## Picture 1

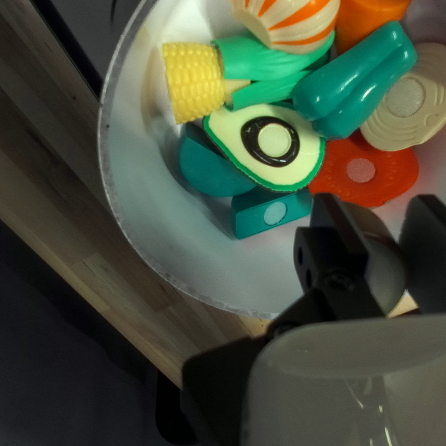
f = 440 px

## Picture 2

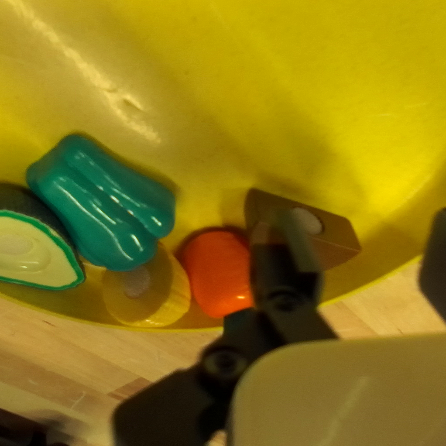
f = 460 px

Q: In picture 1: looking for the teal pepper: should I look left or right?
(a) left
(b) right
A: b
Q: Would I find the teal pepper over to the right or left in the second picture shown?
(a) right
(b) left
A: b
